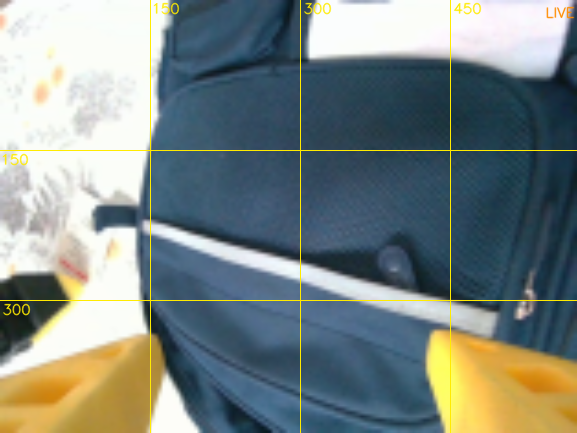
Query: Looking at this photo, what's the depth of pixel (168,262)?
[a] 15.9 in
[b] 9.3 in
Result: [b] 9.3 in
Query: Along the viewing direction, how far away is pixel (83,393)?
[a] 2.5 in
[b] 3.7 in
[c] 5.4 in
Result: [a] 2.5 in
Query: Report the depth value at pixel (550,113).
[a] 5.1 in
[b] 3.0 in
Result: [a] 5.1 in
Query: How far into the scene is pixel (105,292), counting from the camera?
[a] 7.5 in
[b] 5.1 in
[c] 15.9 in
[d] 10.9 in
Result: [c] 15.9 in
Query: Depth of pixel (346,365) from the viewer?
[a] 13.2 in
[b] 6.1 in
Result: [b] 6.1 in
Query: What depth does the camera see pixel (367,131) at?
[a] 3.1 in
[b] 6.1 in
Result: [b] 6.1 in
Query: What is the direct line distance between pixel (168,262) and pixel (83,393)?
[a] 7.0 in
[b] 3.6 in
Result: [a] 7.0 in
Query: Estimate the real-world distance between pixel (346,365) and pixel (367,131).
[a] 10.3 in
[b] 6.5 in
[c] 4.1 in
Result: [c] 4.1 in
